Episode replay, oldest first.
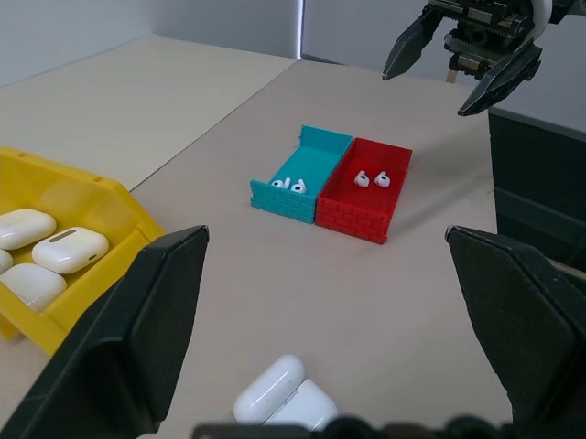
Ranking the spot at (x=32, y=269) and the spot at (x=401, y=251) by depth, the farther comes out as the spot at (x=401, y=251).
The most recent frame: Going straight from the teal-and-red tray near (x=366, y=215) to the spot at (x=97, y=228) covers 23.4 cm.
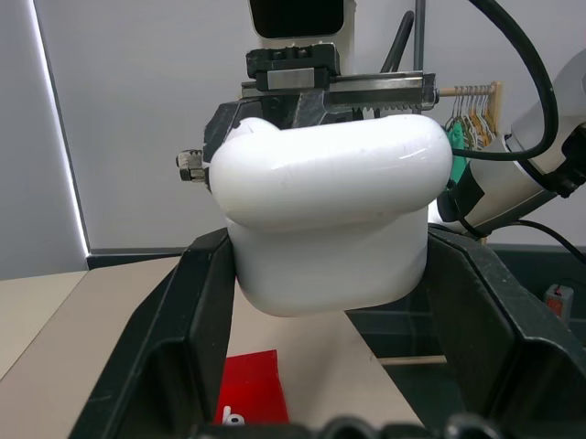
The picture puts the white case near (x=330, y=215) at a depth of 7.7 cm.
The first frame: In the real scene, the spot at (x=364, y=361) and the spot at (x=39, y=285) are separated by 24.0 cm, point to point.
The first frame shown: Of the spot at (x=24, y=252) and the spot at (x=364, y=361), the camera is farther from the spot at (x=24, y=252).
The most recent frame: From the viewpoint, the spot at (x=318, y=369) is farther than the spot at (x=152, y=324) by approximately 28.9 cm.
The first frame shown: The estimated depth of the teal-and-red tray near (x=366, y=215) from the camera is 32.3 cm.
